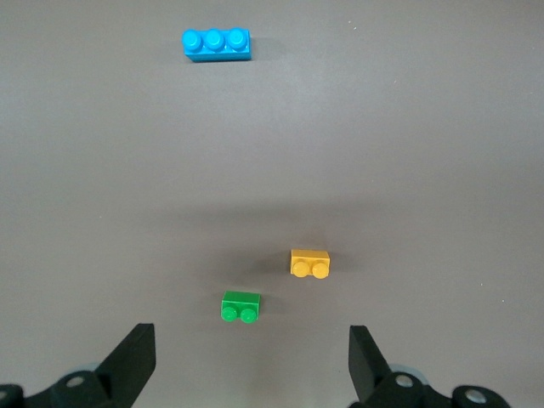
Input: How far is the green brick seen at [239, 305] from the end of the gripper fingers?
Output: 40.2 cm
Input: So how far away from us is the yellow block seen at [307, 261] in this picture?
Output: 53.0 cm
Input: Lateral offset, tool tip to the yellow block seen at [307, 261]?
Output: Right by 6.2 cm
